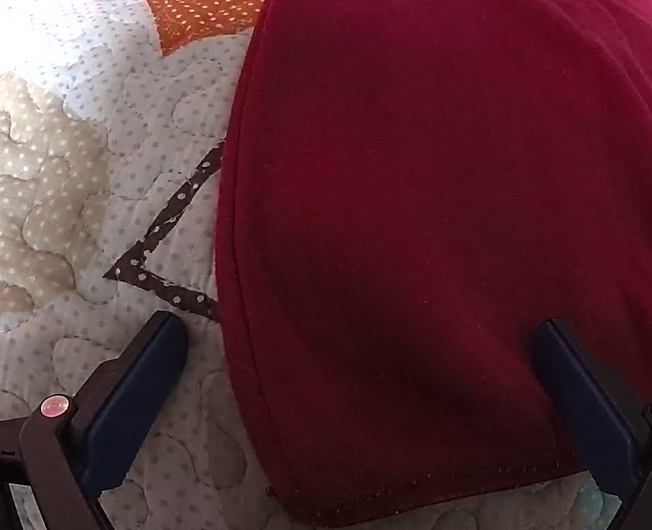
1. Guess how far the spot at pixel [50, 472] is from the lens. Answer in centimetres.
5.6cm
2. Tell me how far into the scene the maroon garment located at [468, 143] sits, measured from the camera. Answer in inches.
4.9in
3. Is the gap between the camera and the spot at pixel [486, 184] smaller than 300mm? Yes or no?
yes
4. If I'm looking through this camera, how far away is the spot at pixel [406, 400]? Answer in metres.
0.100m
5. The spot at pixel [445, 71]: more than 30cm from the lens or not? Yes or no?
no
